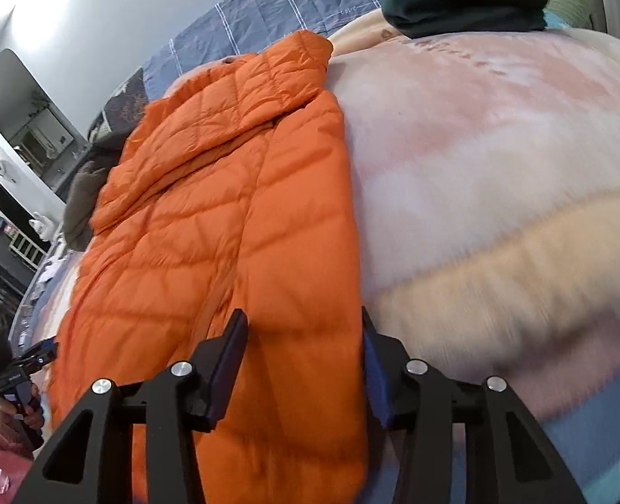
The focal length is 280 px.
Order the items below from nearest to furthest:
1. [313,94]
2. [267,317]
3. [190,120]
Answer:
[267,317]
[313,94]
[190,120]

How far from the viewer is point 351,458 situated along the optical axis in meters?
0.083

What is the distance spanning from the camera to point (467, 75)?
17.5 centimetres

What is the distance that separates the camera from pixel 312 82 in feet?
0.788

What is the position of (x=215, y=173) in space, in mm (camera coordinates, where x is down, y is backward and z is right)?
(-68, -227, -82)

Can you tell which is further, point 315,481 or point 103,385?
point 315,481

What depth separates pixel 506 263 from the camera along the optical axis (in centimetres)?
9.5

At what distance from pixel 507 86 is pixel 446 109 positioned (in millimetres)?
60

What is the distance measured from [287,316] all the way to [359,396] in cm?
4.6

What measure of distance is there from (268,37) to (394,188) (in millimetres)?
1149

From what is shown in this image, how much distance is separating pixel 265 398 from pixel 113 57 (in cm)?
194.1

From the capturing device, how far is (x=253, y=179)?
19.4 cm

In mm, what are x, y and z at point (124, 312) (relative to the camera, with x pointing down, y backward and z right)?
(47, -173, -138)

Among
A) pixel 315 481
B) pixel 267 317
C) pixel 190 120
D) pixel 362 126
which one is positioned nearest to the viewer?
pixel 315 481

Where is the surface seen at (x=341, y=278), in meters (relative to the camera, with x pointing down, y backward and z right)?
(0.011, -0.118, 0.013)

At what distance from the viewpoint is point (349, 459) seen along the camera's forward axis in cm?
8.3

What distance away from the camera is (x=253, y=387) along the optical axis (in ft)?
0.358

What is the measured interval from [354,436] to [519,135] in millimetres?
181

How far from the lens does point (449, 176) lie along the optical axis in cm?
13.8

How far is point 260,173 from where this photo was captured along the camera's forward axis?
191 millimetres

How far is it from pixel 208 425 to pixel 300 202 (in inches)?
4.71

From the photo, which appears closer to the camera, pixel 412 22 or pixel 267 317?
pixel 267 317
